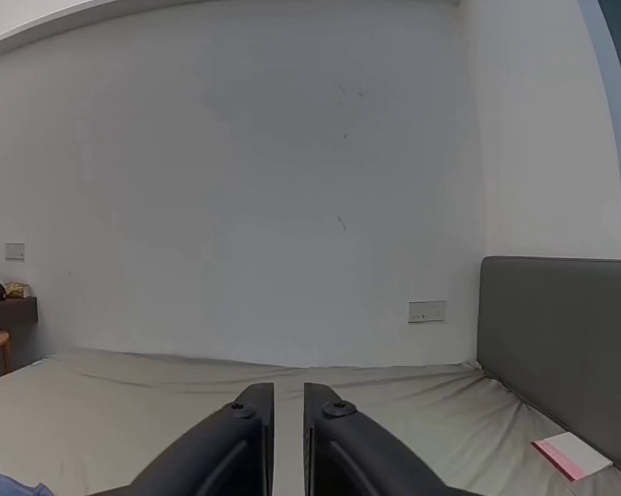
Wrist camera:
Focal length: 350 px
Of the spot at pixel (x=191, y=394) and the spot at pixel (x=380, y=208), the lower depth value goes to the spot at pixel (x=191, y=394).
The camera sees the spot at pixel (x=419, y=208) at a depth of 1.5 metres.
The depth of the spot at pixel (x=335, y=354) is 1.5 metres.
